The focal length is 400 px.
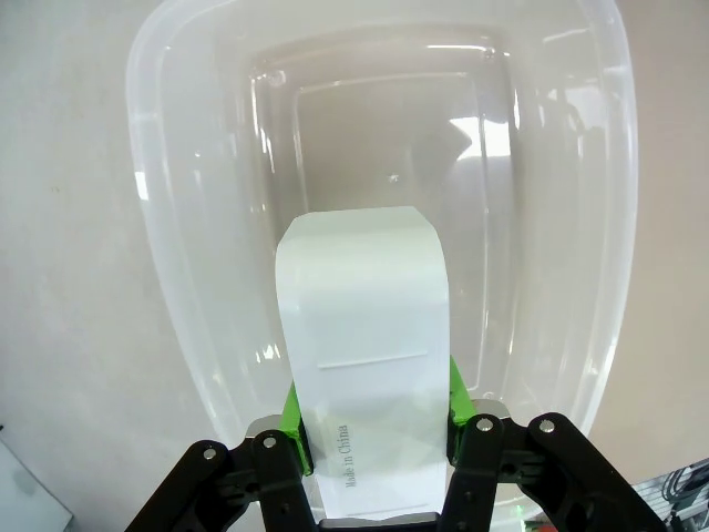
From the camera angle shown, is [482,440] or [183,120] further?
[183,120]

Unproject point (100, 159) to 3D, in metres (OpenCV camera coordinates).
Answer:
(-0.201, -0.089, 0.264)

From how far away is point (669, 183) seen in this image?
0.730 ft

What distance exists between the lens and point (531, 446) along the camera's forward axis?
0.311 ft

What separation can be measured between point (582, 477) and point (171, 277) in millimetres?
182

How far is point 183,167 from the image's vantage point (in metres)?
0.181

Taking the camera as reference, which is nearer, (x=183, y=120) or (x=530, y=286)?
(x=183, y=120)

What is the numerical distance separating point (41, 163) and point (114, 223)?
102mm

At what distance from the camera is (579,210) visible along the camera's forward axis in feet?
0.792

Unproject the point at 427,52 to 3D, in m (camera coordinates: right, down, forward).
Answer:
(0.043, -0.130, 0.212)

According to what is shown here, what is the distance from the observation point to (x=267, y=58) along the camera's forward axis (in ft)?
0.706

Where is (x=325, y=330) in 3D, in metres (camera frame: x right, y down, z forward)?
(-0.008, 0.016, 0.107)

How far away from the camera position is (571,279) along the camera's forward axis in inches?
10.33

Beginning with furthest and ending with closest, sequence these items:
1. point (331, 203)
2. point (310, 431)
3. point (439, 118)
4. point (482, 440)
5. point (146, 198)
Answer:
point (331, 203), point (439, 118), point (146, 198), point (310, 431), point (482, 440)

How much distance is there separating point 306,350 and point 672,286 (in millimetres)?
308

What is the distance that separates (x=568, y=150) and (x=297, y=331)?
218mm

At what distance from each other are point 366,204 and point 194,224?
11.3 cm

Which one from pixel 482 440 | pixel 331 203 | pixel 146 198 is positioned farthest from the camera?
pixel 331 203

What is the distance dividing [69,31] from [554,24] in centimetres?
35.8

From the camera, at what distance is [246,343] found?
0.244 metres

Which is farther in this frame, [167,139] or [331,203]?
[331,203]

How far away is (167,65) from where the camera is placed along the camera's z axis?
6.03 inches

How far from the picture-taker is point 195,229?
0.194 metres
